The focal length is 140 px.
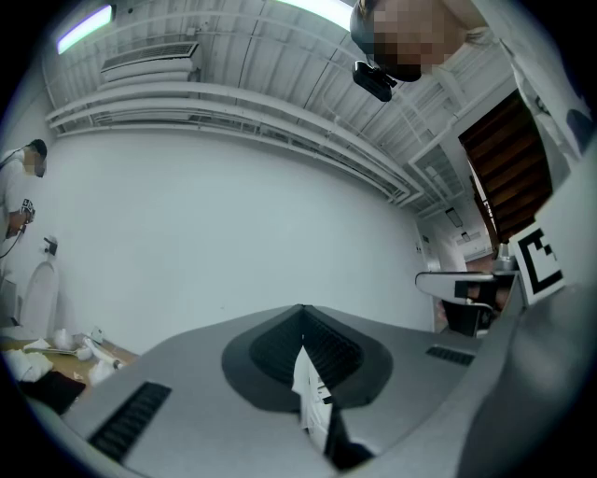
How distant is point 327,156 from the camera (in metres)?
1.466

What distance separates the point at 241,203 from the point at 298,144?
0.926 m

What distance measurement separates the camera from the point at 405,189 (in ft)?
5.622

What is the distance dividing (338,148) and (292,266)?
1246mm

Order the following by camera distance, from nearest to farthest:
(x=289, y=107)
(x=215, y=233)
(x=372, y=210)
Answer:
1. (x=215, y=233)
2. (x=289, y=107)
3. (x=372, y=210)

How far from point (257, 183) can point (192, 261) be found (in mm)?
777

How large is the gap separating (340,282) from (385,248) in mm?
820

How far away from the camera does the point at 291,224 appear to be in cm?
109.8

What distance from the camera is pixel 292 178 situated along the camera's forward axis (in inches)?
50.94

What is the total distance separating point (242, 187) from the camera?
104.5cm

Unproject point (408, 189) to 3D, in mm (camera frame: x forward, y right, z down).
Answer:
(1720, 1585, -714)

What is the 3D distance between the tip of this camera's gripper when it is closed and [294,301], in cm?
85.9

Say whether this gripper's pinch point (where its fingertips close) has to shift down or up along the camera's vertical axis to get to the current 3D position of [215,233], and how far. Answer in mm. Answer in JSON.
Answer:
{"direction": "up", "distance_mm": 83}

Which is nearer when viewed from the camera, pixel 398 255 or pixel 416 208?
pixel 398 255

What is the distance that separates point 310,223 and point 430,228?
128.44 inches

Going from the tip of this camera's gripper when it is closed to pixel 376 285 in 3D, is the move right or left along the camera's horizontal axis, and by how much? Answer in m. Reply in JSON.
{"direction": "right", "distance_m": 0.729}

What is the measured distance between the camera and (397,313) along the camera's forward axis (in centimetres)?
122.8

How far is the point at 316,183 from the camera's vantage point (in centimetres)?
140.6

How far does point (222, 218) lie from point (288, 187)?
2.097ft

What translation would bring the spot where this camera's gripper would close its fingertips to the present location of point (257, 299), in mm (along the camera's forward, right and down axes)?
(693, -268, 319)

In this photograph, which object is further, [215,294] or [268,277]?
[268,277]

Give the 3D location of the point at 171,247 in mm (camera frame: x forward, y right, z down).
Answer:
(689, -798, 59)

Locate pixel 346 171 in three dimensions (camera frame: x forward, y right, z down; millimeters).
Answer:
(1714, 610, -889)

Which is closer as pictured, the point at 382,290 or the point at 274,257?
the point at 274,257

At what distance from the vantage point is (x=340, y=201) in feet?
4.760

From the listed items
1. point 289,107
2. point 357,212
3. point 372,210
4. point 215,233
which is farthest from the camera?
point 372,210

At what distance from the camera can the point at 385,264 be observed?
1398 millimetres
